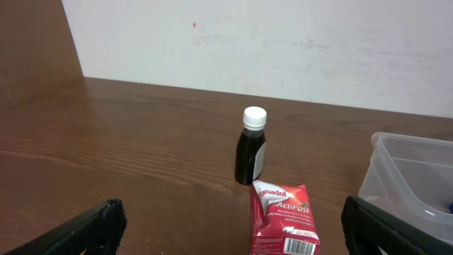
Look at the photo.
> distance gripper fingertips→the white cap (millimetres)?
209 millimeters
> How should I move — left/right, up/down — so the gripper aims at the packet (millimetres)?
right: 59 millimeters, down: 127 millimeters
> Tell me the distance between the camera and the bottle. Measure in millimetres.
311 millimeters
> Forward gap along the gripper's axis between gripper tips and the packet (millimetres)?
96 millimeters
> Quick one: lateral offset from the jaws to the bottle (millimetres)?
right: 31 millimeters
